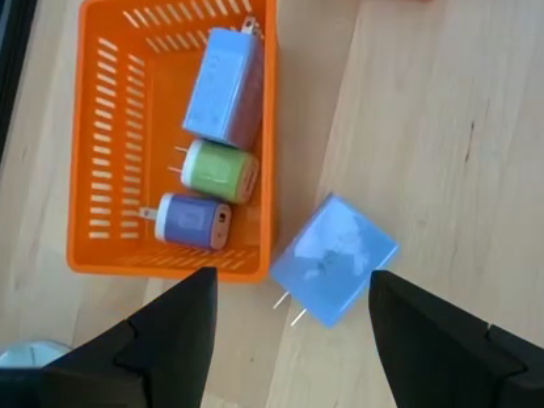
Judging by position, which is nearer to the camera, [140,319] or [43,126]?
[140,319]

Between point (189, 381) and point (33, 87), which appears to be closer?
point (189, 381)

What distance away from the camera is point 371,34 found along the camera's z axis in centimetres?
24.8

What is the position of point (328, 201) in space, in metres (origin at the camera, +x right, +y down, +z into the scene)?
(0.029, -0.001, 0.221)

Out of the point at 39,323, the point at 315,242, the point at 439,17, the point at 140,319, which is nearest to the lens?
the point at 140,319

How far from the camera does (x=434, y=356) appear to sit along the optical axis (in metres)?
0.075

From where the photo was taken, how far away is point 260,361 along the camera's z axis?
249 mm

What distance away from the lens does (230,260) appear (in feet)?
0.735

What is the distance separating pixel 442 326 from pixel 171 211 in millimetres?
185

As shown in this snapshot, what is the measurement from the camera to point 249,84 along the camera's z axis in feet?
0.725

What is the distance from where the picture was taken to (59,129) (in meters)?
0.301

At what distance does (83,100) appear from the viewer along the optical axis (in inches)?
9.09

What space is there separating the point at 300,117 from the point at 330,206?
0.065 m

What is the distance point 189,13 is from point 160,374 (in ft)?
0.730

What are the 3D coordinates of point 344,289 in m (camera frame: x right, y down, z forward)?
(0.036, 0.043, 0.214)

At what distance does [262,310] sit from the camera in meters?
0.251

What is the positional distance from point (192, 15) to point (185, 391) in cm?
21.8

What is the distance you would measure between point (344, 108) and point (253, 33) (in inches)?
2.60

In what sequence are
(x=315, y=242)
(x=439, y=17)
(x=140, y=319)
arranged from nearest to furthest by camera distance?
(x=140, y=319) < (x=315, y=242) < (x=439, y=17)

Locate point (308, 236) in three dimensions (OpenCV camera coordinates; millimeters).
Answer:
(19, 17, 220)

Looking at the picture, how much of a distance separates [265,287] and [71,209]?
11.8 centimetres

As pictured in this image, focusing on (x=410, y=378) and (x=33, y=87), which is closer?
(x=410, y=378)

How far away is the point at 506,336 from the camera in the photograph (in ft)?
0.234
